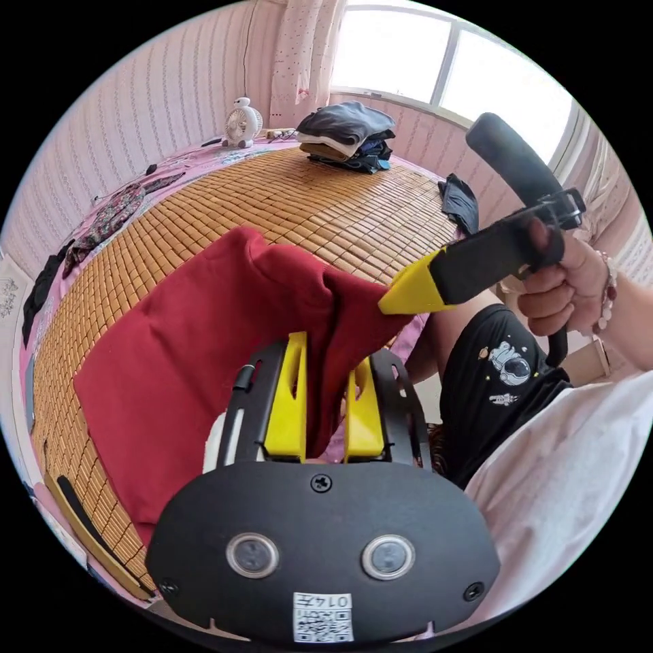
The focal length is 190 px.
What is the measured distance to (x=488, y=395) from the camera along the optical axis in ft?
0.675

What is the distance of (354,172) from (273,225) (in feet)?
1.546

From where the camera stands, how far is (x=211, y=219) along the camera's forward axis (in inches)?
15.21

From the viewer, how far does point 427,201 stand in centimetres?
54.2

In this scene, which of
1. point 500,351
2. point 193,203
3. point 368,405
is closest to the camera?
point 368,405

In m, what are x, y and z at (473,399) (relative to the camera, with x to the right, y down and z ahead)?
(0.213, 0.100, 0.226)

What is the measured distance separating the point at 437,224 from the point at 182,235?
0.708 meters

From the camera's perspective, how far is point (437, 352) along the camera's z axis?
0.355 metres

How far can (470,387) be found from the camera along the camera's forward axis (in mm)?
239

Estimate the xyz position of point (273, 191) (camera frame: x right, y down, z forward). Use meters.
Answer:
(-0.164, -0.410, 0.455)

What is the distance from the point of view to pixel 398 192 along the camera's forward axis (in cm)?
53.2

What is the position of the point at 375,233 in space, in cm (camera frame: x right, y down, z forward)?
(10.4, -22.8, 40.0)

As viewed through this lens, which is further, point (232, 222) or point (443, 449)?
point (232, 222)

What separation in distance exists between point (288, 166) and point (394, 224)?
19.57 inches

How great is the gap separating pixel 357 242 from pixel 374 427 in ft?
1.268

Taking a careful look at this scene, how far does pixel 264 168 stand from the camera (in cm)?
54.0

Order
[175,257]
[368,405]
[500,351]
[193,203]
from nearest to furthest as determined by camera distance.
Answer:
[368,405]
[500,351]
[175,257]
[193,203]

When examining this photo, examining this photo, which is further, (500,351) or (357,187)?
(357,187)

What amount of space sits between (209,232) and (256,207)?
0.454ft

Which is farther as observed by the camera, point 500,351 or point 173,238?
point 173,238

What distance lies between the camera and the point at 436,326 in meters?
0.360

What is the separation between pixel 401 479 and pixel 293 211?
0.510m

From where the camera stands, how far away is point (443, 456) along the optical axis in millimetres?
244
